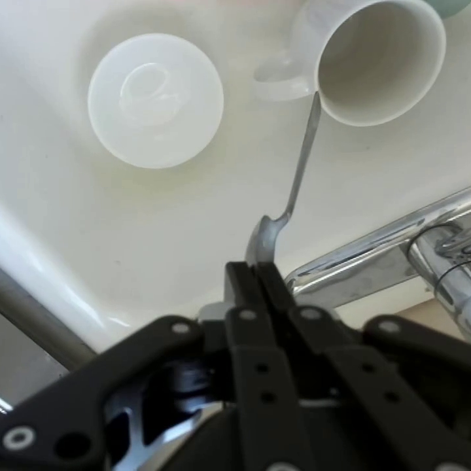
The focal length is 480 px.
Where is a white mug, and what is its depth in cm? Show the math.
Location: (365, 53)
Endpoints: (263, 63), (441, 63)
Size in pixels = 441 - 263 = 178 px
Actual size: about 17.0 cm
Depth = focal length * actual size / size in pixels = 480 * 17.0 / 178 = 45.8 cm
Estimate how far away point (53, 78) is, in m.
0.479
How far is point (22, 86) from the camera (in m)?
0.463
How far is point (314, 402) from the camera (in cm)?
9.8
